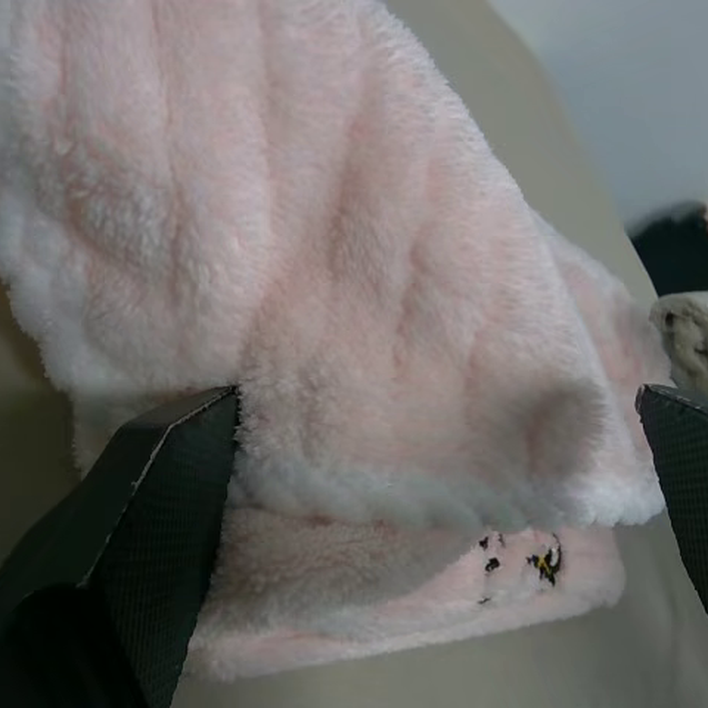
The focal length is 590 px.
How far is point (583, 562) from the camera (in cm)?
19.2
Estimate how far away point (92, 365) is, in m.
0.091
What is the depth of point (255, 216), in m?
0.092
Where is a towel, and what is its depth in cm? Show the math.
Pixel: (328, 295)
Edges: (69, 394), (523, 200)
Size in the image = √((523 - 69)² + (394 - 200)²) = 494 px
True size ≈ 8.3 cm
Depth = focal length · true size / size in the image = 590 · 8.3 / 494 = 9.9 cm
